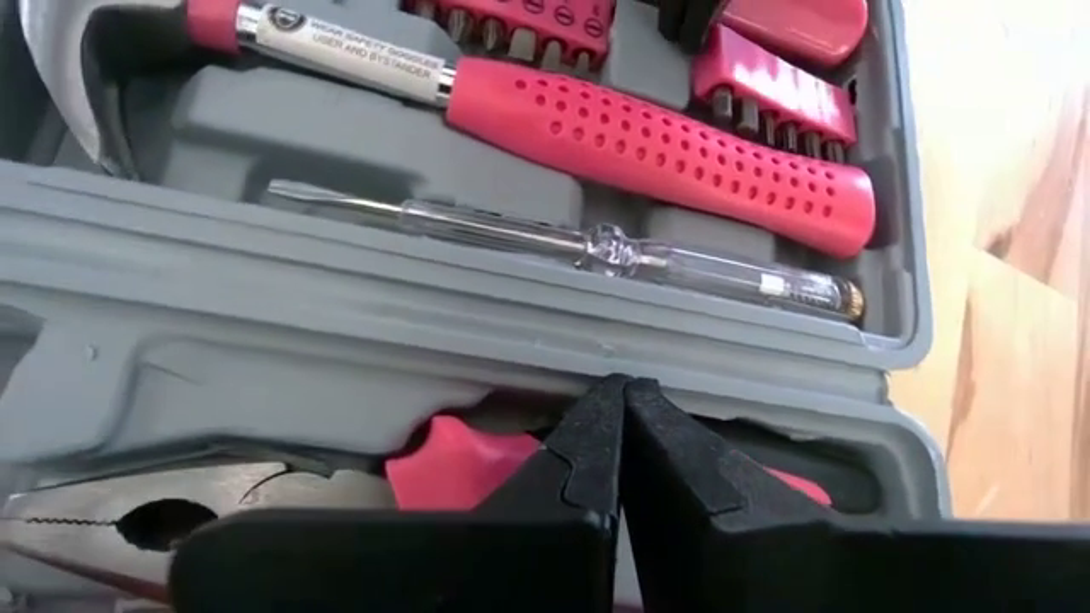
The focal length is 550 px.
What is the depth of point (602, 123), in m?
0.115
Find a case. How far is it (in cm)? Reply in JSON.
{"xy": [232, 324], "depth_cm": 9.1}
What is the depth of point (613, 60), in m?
0.127
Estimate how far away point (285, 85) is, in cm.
10.4
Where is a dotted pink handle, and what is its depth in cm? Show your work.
Pixel: (591, 133)
Edge pixels: (649, 195), (675, 114)
Size in pixels = √((675 − 649)² + (195 − 114)²) = 85 px
Real size ≈ 1.9 cm
Distance from the camera = focal length × real size / size in pixels = 550 × 1.9 / 85 = 12.3 cm
